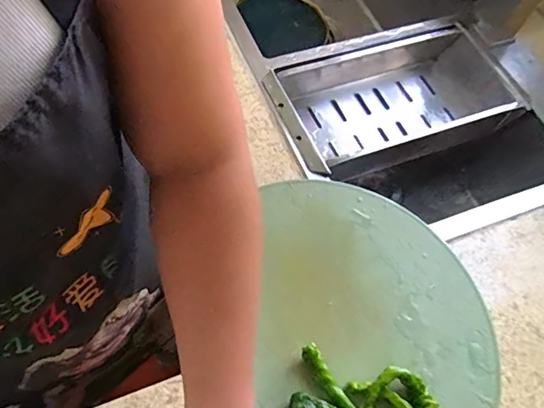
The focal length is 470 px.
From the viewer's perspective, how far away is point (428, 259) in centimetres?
56.1

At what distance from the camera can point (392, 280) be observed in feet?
1.789

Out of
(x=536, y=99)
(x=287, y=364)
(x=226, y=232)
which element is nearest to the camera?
(x=226, y=232)

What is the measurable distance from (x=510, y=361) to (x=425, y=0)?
62.4cm

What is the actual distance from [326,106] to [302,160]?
0.495 feet

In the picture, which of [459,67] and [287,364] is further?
[459,67]

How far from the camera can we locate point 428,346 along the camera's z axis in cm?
51.6

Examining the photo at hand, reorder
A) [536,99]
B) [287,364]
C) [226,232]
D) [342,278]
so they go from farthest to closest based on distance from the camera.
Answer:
[536,99], [342,278], [287,364], [226,232]

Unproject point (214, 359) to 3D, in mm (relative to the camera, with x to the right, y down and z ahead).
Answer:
(-39, 104, 317)

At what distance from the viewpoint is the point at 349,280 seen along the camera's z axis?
53.6cm

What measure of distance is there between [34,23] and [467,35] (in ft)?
2.311

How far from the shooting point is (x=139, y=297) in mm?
429

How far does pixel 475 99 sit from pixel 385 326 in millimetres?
412

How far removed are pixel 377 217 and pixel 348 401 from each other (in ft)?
0.691

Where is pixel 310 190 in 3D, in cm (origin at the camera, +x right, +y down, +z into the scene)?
(4.4, -1.6, 57.8)

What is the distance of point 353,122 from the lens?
27.92 inches

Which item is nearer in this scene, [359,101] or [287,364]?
[287,364]

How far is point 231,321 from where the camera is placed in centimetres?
31.1

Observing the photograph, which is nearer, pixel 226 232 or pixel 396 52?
pixel 226 232

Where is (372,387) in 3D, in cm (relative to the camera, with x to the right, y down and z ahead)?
(9.4, 17.5, 47.0)

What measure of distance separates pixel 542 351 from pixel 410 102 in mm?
378

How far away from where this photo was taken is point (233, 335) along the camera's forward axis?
0.312 meters

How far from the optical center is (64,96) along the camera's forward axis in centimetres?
18.5
